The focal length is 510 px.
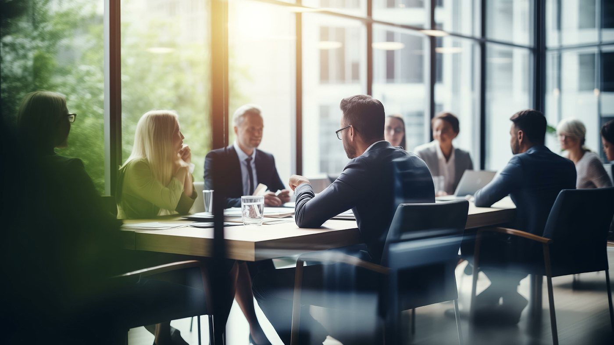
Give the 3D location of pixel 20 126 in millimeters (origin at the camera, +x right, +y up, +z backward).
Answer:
(-923, 147, -1660)

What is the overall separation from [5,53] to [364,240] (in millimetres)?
1496

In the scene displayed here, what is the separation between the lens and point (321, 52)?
14.1m

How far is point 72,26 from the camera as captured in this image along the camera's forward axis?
2.08 meters

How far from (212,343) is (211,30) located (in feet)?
4.47

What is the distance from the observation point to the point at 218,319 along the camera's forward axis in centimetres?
221

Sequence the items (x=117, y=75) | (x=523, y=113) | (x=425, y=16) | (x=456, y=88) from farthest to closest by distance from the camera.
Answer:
(x=456, y=88), (x=425, y=16), (x=523, y=113), (x=117, y=75)

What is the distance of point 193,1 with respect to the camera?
2.55 m

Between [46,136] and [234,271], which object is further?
[234,271]

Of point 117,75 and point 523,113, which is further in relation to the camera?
point 523,113

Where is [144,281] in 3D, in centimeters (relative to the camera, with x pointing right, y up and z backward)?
(-66, -44, -210)

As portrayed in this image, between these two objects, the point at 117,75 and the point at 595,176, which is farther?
the point at 595,176

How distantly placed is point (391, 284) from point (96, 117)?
143cm

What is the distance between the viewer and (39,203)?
5.66 feet

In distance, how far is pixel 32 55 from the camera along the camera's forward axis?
178 cm

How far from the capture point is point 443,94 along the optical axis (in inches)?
255

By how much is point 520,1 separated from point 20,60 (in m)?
6.72

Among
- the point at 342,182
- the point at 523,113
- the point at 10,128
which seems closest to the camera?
the point at 10,128

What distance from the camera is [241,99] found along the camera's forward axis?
17891 millimetres

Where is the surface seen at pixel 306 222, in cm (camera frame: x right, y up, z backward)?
(0, -21, -215)

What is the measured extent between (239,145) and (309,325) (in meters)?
1.42

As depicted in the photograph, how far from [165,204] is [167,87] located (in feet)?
44.4

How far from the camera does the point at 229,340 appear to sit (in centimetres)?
282
